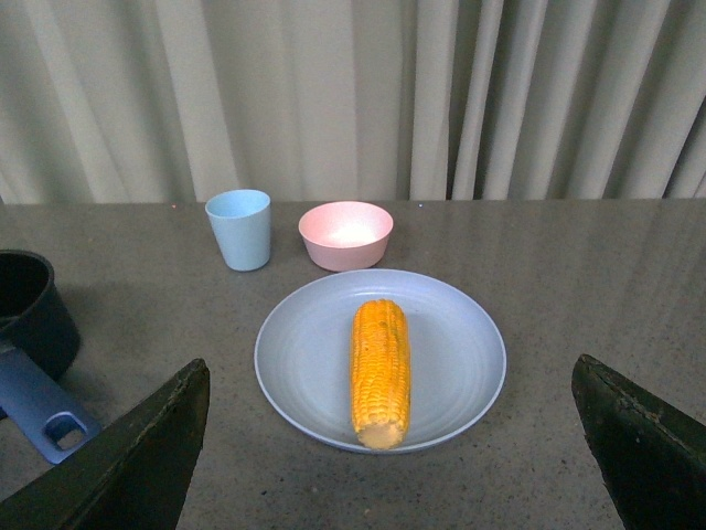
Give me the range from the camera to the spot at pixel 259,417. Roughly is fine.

37 centimetres, roughly.

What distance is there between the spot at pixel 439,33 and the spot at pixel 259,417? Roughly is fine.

About 51 centimetres apart.

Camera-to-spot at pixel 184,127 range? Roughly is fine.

Around 65 centimetres.

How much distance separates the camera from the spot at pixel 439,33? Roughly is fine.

The spot at pixel 439,33 sits about 56 centimetres away.

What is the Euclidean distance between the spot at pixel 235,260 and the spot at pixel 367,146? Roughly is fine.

27 centimetres or so.

